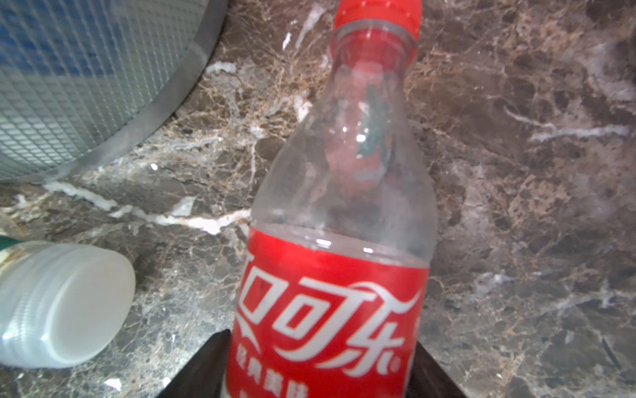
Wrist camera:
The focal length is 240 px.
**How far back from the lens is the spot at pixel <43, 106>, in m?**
0.077m

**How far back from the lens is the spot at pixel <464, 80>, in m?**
0.123m

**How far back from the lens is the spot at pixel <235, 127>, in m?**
0.119m

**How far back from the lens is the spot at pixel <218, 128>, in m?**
0.119m

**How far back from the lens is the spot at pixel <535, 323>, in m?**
0.120m

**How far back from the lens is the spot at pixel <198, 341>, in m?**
0.115m

